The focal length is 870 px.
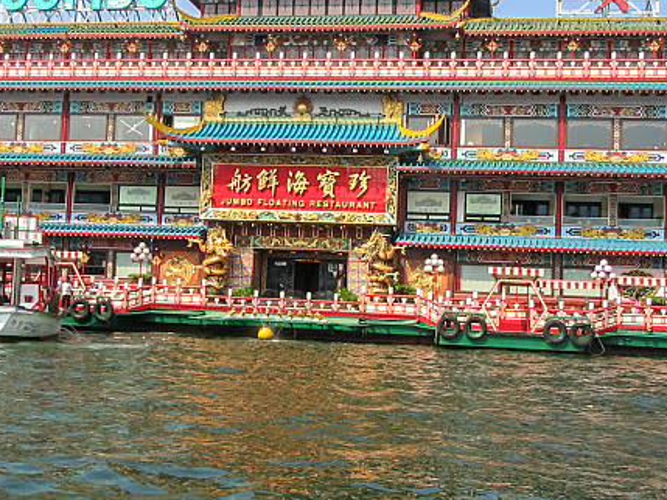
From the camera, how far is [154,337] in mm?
32521

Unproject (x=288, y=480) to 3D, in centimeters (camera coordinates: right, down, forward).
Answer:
(-69, 353, 1345)

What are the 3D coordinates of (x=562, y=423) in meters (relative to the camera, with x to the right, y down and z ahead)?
(4.81, 3.65, 18.59)

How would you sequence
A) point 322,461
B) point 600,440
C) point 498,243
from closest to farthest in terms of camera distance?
point 322,461 < point 600,440 < point 498,243

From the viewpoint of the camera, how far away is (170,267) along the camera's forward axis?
41.2m

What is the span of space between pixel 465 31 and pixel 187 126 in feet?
47.2

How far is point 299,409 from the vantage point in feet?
62.1

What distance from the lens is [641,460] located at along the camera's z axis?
15685 millimetres

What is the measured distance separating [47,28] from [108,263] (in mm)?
14664

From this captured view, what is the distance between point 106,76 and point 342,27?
38.6ft

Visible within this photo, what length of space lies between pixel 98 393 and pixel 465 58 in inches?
1150

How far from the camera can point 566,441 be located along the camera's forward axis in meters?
16.9

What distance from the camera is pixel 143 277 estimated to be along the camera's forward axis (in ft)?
133

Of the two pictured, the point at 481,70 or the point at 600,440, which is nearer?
the point at 600,440

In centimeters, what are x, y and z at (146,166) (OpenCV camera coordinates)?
(-884, -394, 4114)

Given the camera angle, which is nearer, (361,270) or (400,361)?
(400,361)

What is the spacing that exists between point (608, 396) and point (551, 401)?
197 cm

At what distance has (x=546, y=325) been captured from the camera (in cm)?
3064

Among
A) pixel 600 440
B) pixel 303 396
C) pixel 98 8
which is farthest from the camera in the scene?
pixel 98 8

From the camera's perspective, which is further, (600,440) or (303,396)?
(303,396)

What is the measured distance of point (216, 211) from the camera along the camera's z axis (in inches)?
1545

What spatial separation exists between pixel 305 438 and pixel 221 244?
916 inches

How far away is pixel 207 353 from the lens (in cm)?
2828
